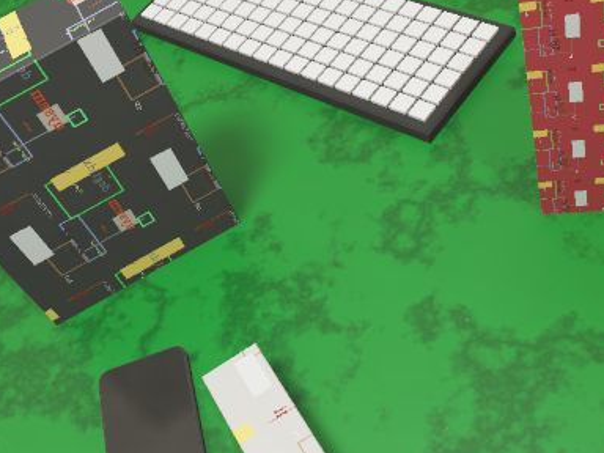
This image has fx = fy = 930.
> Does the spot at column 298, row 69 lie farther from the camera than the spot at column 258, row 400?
Yes
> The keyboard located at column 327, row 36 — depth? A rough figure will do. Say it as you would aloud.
Eight hundred thirty-five millimetres
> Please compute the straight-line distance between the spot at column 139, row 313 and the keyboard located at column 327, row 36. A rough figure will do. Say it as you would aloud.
Three hundred millimetres
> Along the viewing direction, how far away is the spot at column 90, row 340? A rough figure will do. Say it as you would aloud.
Seven hundred twenty-eight millimetres
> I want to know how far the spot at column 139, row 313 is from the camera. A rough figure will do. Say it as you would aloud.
Seven hundred thirty-one millimetres
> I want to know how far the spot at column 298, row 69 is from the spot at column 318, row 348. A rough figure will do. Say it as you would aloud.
Two hundred seventy-two millimetres
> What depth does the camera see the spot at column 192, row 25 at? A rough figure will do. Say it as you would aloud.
Eight hundred ninety-seven millimetres
